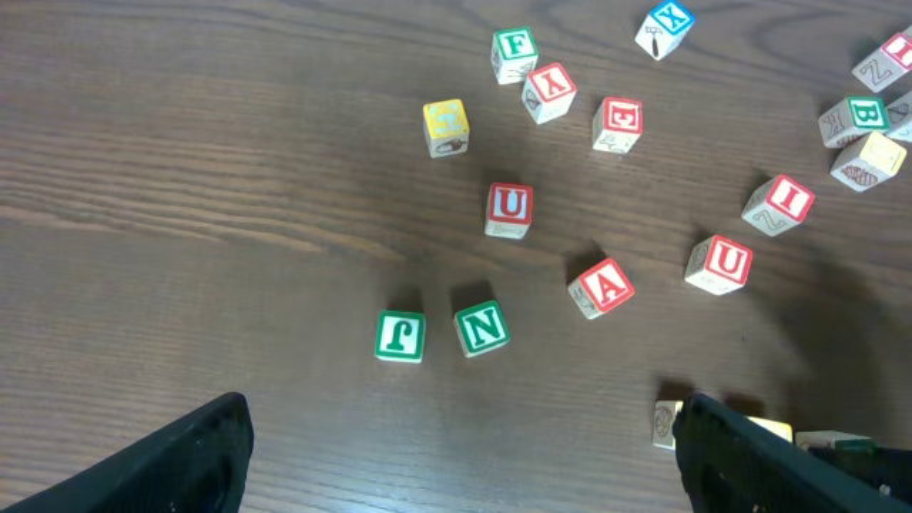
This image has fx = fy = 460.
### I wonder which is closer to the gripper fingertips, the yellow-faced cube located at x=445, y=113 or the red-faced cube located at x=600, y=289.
The red-faced cube

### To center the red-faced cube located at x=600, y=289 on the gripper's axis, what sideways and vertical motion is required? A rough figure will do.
97 millimetres to the right and 87 millimetres down

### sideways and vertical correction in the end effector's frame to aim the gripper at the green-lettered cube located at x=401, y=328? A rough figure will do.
37 millimetres to the left and 102 millimetres down

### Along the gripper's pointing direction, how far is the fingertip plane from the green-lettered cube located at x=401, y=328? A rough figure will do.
Around 180 millimetres

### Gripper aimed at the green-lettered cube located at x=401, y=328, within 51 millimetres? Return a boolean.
False

